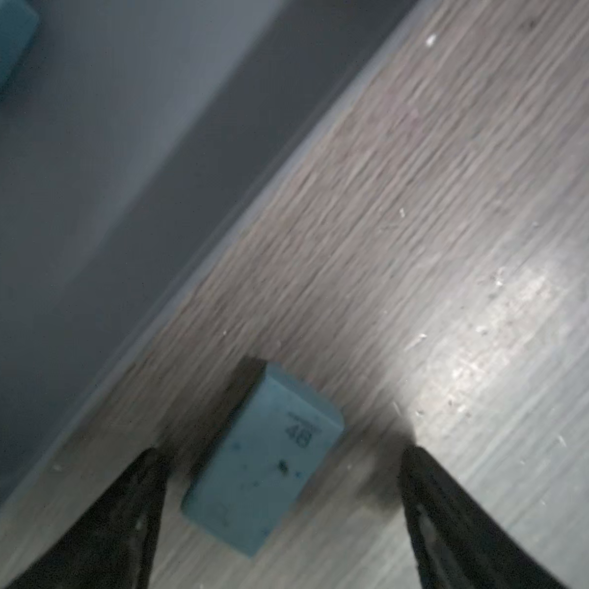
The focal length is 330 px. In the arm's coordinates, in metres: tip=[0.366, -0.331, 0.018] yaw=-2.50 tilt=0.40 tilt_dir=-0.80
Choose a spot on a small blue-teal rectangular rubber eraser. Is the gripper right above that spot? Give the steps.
Small blue-teal rectangular rubber eraser: at (264, 459)
Going straight down, the gripper lands at: (277, 469)
Gap right in the image ≈ -0.002 m
Gap up in the image ≈ 0.009 m
Image right, in the arm's axes = (cos(yaw), sin(yaw)) = (cos(-2.50), sin(-2.50)) = (-0.801, -0.598)
Image up, in the arm's axes = (-sin(yaw), cos(yaw)) = (0.598, -0.801)
Move = gap right · image right + gap up · image up = -0.002 · (-0.801, -0.598) + 0.009 · (0.598, -0.801) = (0.007, -0.006) m
Goal = tip + move = (0.366, -0.331) + (0.007, -0.006) = (0.373, -0.337) m
Distance to move = √(0.007² + (-0.006)²) = 0.009 m
Lined up (within 0.02 m)? 0.009 < 0.02, so yes
